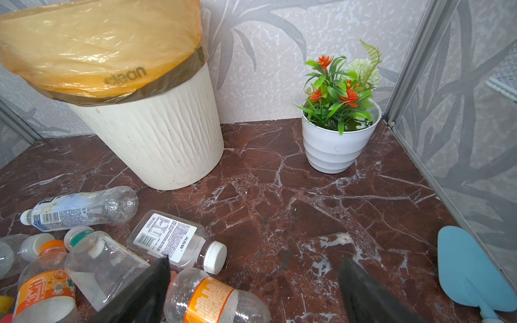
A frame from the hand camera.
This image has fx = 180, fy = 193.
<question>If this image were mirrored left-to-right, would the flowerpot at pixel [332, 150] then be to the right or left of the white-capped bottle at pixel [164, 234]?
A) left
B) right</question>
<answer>A) left</answer>
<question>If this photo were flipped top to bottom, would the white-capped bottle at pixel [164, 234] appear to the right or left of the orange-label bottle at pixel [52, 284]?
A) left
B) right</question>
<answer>B) right</answer>
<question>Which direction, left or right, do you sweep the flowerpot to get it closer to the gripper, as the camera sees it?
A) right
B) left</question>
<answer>B) left</answer>
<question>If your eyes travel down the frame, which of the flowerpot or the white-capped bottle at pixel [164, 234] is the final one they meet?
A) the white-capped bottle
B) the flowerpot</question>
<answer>A) the white-capped bottle</answer>
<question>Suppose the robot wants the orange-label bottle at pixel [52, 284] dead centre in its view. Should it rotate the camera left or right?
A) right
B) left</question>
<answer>B) left</answer>
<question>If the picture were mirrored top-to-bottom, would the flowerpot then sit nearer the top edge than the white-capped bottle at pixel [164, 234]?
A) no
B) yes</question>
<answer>A) no</answer>
